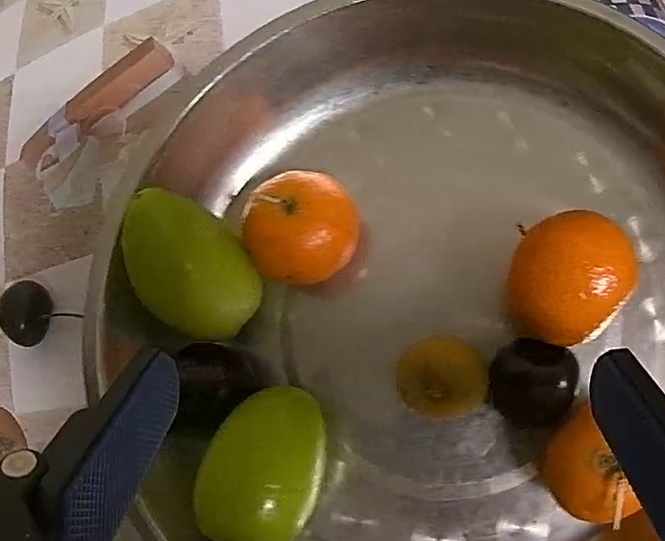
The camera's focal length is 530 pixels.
**Question:** Point to the small yellow fruit.
**Answer:** (x=441, y=375)

